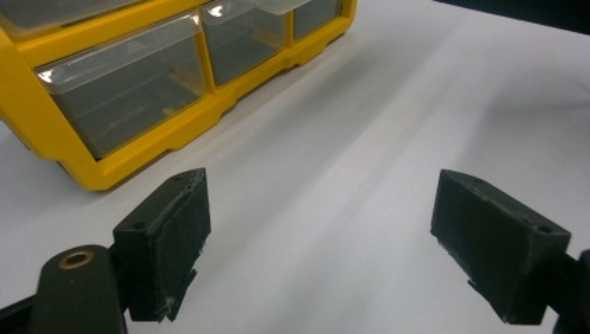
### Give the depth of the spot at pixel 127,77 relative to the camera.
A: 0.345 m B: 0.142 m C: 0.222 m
C: 0.222 m

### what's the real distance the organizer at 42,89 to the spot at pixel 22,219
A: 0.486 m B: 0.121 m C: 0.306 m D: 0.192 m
B: 0.121 m

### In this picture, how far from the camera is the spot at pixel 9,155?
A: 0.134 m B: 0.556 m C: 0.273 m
C: 0.273 m

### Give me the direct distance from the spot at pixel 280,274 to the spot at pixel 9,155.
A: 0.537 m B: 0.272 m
B: 0.272 m

